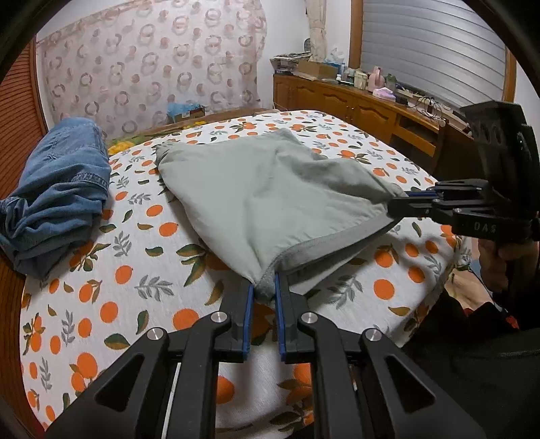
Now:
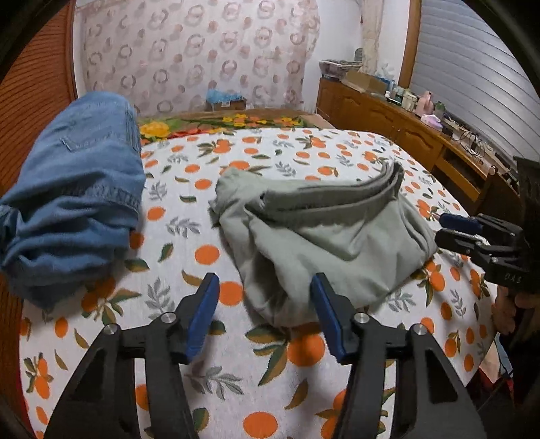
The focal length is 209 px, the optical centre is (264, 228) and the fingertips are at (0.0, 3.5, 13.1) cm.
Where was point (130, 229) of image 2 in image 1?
[102, 201]
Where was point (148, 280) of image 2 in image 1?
[115, 234]
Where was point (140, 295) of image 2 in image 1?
[110, 244]
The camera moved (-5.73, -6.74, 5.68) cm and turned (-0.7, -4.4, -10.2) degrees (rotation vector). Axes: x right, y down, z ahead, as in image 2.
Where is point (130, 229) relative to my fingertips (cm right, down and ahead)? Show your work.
Same point in image 1: (102, 201)
Lens distortion: too large to triangulate
Depth ≈ 15.1 cm
Right of the camera ≈ -11.4 cm
Down from the camera ≈ 0.1 cm
Offset = (right, down, depth) - fingertips = (-11.4, 0.1, 15.1) - (0.0, 3.5, 13.1) = (-11.4, -3.4, 2.0) cm
Between the fingers? no
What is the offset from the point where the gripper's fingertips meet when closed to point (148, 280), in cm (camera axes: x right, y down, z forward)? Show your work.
Same point in image 1: (115, 234)
Lens distortion: too large to triangulate
Depth ≈ 15.0 cm
Right of the camera ≈ -9.7 cm
Down from the camera ≈ 4.3 cm
Offset = (right, down, depth) - fingertips = (-9.7, 4.3, 15.0) - (0.0, 3.5, 13.1) = (-9.7, 0.8, 1.9) cm
Between the fingers? no
